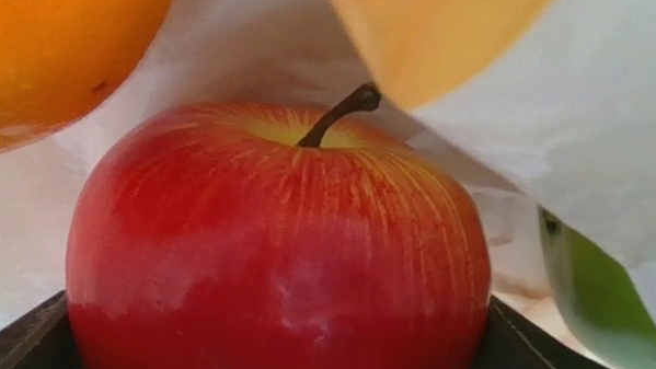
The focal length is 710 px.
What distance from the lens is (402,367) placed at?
111mm

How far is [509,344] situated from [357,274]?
0.087ft

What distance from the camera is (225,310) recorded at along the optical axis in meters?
0.105

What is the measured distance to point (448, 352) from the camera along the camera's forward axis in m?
0.117

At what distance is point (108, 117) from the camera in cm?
15.7

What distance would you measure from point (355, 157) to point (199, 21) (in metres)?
0.049

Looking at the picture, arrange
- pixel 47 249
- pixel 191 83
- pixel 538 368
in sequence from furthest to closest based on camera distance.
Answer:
pixel 47 249, pixel 191 83, pixel 538 368

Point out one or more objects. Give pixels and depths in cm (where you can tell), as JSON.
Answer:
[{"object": "red apple", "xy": [277, 299], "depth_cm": 10.4}, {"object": "green apple", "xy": [601, 303]}]

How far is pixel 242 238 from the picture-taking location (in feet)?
0.348

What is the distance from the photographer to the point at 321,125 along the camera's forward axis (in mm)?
132

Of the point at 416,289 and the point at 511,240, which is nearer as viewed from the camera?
the point at 416,289

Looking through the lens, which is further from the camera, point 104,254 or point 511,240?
point 511,240

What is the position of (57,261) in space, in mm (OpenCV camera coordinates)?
(-73, 21, 184)

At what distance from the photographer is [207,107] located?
13.2cm

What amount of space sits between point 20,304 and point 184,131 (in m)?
0.104

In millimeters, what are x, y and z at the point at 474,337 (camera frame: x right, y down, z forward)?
(25, 26, 121)

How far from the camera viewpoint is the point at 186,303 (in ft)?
0.348

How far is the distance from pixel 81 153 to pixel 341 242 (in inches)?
3.26
